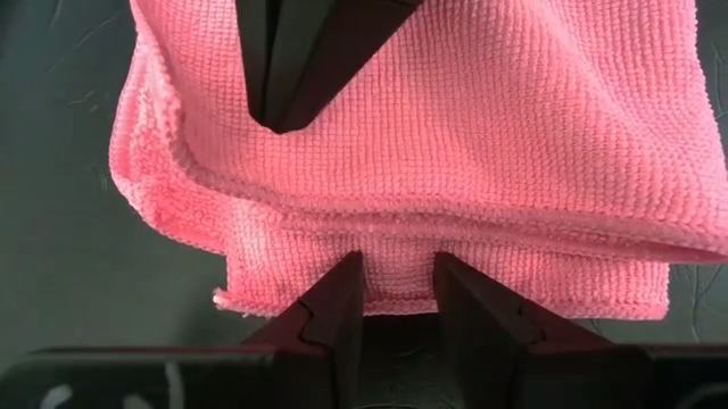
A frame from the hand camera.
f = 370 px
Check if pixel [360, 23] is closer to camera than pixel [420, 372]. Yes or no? yes
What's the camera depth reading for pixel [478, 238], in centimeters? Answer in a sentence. It's 10.9 cm away.
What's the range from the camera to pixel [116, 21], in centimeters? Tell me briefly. Around 12.3 cm.
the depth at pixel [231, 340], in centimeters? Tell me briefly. About 11.2 cm from the camera.
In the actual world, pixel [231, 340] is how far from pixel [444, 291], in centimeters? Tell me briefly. ~6.7 cm
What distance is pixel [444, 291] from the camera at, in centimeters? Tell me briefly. 9.5 cm, roughly.
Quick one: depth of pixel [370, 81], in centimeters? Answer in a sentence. The camera is 10.7 cm from pixel [370, 81].
